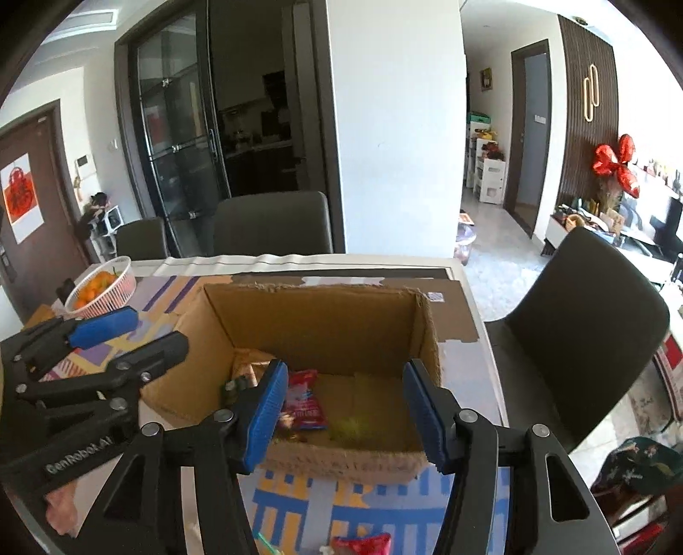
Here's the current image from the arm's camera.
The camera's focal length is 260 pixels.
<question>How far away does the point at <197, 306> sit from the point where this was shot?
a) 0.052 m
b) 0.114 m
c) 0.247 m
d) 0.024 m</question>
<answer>c</answer>
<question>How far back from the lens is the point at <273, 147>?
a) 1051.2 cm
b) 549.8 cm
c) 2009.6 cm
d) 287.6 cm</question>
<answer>d</answer>
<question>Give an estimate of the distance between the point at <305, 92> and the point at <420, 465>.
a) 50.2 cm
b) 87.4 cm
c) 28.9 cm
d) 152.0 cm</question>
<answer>d</answer>
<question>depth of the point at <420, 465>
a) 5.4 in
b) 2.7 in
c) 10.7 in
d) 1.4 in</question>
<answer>a</answer>
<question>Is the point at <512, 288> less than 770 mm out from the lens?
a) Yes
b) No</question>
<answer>b</answer>
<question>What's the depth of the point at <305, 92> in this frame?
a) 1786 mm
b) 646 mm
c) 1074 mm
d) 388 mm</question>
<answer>c</answer>
